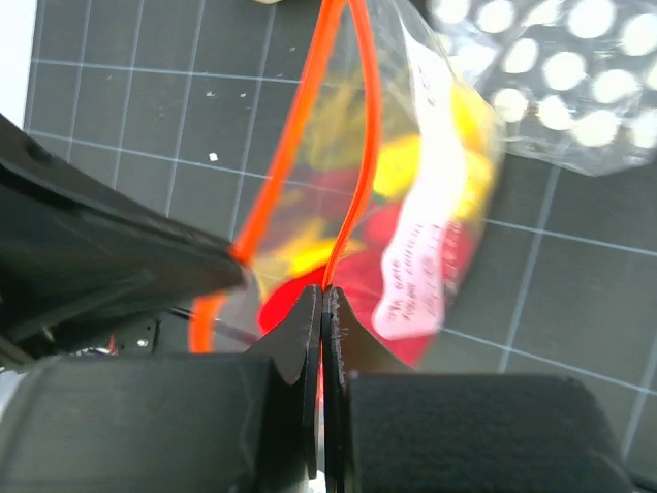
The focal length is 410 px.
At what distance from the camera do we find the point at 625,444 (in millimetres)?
329

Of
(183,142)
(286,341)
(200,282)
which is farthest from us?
(183,142)

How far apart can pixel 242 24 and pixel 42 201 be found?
16.73 inches

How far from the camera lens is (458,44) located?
1.212 feet

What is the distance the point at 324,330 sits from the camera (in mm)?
103

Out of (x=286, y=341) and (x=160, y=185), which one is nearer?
(x=286, y=341)

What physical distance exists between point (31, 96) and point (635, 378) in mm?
843

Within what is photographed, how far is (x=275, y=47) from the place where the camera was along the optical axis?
45.0 centimetres

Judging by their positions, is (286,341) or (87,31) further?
(87,31)

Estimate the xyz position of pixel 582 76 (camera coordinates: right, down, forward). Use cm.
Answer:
(20.1, -13.4, 31.5)

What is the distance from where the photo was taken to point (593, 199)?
0.33m

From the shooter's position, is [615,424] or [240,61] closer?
[615,424]

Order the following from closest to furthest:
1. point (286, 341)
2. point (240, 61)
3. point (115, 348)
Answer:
point (286, 341), point (240, 61), point (115, 348)

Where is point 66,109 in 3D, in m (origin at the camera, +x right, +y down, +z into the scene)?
(-0.386, -0.202, 0.591)

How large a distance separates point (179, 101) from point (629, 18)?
464 millimetres

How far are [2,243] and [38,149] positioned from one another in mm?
34

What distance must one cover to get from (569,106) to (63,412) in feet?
1.25

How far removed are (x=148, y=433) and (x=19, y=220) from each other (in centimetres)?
10.7

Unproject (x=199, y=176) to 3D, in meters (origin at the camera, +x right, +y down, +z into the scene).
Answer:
(-0.158, -0.086, 0.495)

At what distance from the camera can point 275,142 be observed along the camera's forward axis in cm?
45.2

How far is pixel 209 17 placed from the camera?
19.06 inches

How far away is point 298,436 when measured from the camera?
5.9cm

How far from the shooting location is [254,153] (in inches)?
18.26
